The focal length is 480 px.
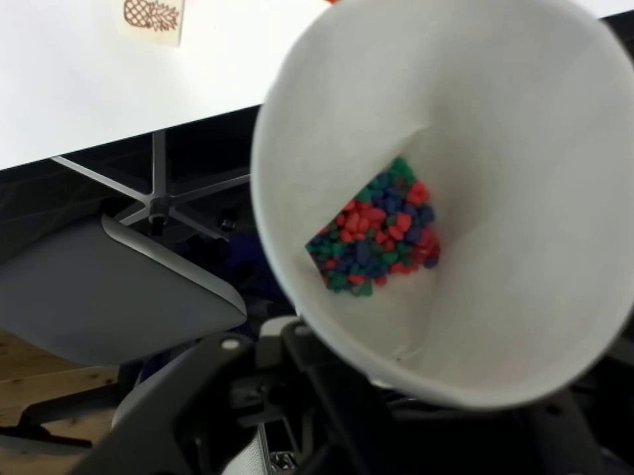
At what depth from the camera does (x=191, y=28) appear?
0.262 metres

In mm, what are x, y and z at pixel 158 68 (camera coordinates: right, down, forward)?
(-93, -99, 280)

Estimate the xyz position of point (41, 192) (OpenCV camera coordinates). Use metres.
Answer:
(-0.847, -0.137, 1.455)

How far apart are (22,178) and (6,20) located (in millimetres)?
1355

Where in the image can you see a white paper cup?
(535,198)

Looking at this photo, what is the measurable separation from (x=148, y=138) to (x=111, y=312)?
48.7 cm

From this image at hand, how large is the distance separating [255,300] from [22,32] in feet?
2.783

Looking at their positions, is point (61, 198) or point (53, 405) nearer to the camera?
point (53, 405)

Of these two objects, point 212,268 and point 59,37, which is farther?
point 212,268

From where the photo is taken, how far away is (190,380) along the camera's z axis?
0.320ft

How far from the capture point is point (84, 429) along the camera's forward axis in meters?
1.564

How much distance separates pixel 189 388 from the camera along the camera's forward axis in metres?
0.095

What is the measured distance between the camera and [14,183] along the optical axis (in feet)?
4.626

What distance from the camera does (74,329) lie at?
3.389ft

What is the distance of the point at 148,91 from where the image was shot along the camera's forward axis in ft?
0.954

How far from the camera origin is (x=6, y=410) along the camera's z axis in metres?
1.775

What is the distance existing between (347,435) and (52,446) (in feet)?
4.059

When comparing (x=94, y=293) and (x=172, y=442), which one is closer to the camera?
(x=172, y=442)
